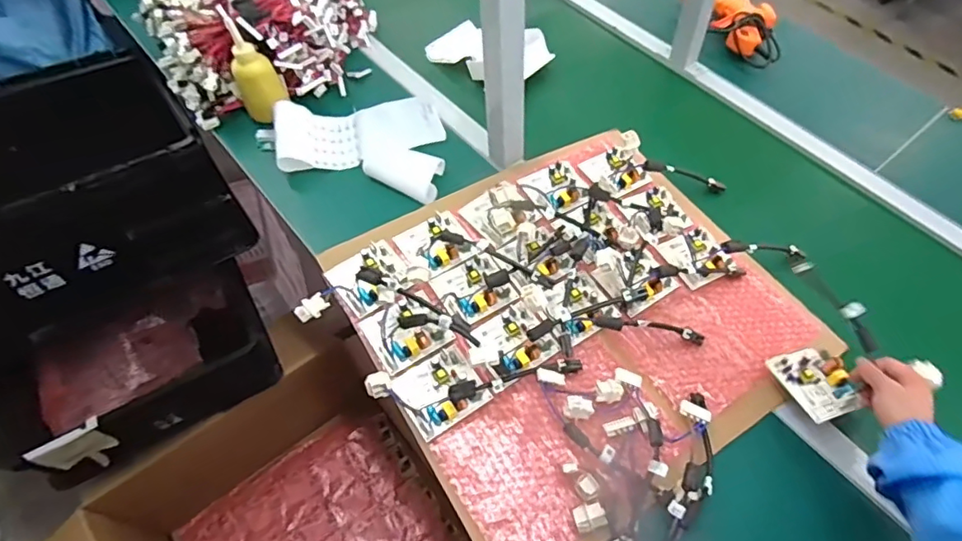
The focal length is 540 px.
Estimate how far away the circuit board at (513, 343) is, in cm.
65.1
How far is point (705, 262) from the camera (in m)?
0.74
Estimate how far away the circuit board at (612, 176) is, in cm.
83.1
